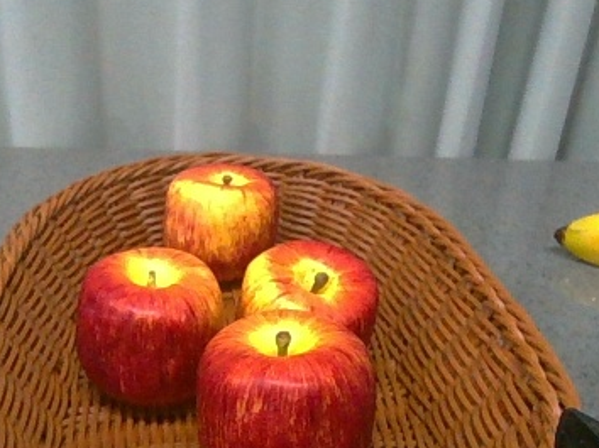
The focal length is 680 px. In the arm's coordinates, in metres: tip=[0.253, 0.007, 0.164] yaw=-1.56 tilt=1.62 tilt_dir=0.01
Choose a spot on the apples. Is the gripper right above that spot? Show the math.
Apples: pixel (283, 404)
Going straight down, the gripper lands: below the image
Error right in the image ≈ 0.021 m
Error up in the image ≈ 0.104 m
Image right, in the arm's axes = (cos(yaw), sin(yaw)) = (cos(-1.56), sin(-1.56)) = (0.011, -1.000)
Image up, in the arm's axes = (-sin(yaw), cos(yaw)) = (1.000, 0.011)
Move = error right * image right + error up * image up = 0.021 * (0.011, -1.000) + 0.104 * (1.000, 0.011) = (0.104, -0.020) m
Target = tip + move = (0.253, 0.007) + (0.104, -0.020) = (0.357, -0.013) m
Distance to move = sqrt(0.104^2 + (-0.020)^2) = 0.106 m
Lined up (within 0.02 m)? 0.106 >= 0.02, so no
